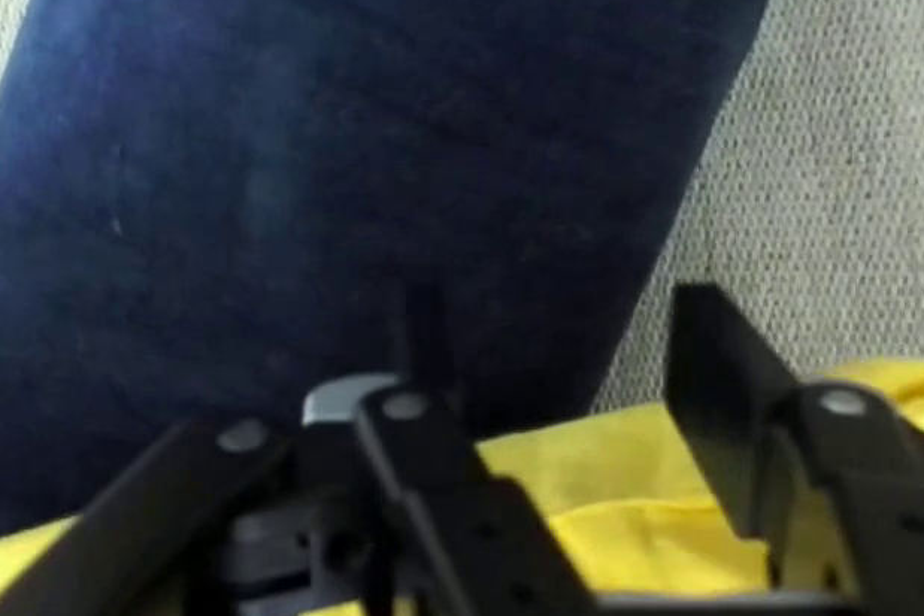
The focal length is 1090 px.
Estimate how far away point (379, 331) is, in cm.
24.7
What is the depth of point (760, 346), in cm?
14.3
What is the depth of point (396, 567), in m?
0.106
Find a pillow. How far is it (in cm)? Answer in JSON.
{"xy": [360, 58], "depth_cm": 22.9}
